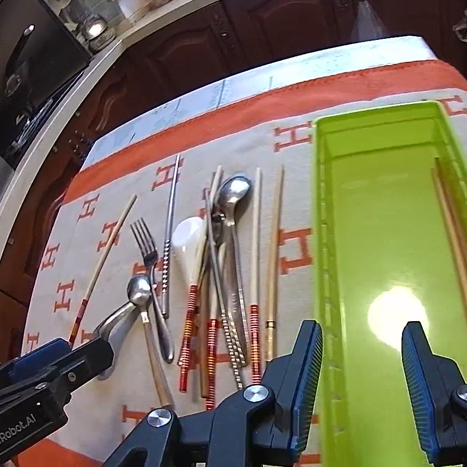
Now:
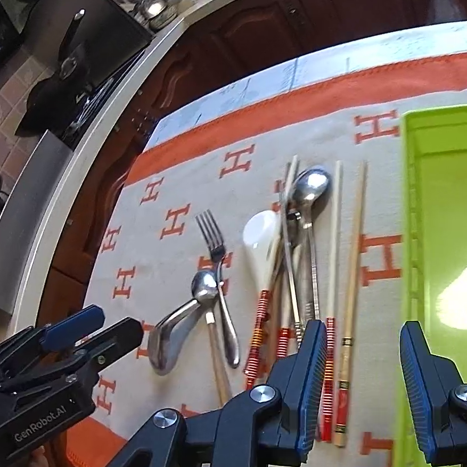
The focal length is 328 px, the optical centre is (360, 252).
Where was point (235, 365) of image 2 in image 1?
[169, 359]
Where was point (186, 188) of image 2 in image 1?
[120, 202]
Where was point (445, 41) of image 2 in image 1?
[361, 58]
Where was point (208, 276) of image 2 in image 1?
[142, 280]
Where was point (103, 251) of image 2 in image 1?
[43, 268]
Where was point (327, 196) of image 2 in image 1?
[248, 199]
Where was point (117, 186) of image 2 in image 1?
[55, 206]
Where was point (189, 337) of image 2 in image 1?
[126, 339]
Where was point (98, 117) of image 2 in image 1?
[38, 138]
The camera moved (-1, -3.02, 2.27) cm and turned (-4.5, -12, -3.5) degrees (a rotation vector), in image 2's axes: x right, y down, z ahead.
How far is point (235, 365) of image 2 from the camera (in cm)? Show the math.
Same point in image 1: (169, 359)
Lens distortion: too large to triangulate
Estimated depth ≈ 24.5 cm
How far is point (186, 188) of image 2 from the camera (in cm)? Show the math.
Same point in image 1: (120, 202)
Lens distortion: too large to triangulate
Estimated depth ≈ 38.0 cm
